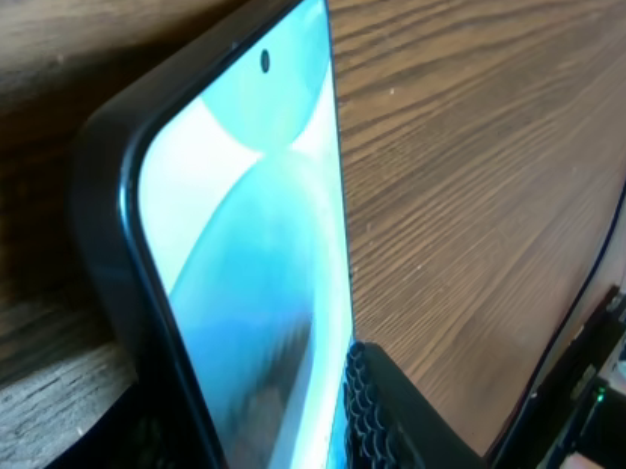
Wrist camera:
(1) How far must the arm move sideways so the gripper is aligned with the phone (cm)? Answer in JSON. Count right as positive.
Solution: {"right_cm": -0.6}
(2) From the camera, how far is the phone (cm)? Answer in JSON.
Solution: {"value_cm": 6.9}
